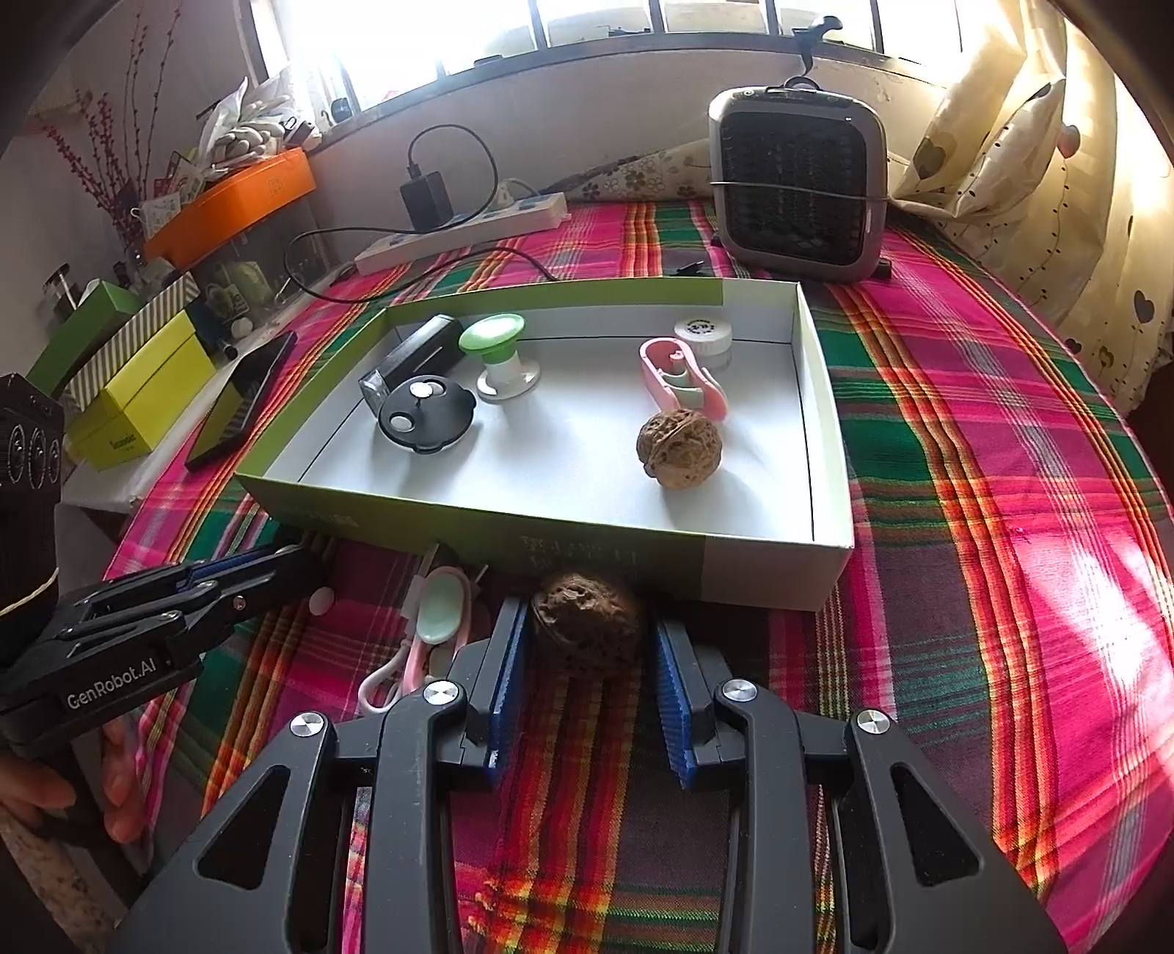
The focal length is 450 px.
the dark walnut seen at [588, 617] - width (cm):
2.9
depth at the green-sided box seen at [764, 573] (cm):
11.0
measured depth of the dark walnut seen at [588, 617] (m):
0.106
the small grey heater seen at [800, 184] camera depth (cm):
20.6
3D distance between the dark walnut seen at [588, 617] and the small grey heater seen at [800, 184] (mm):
275
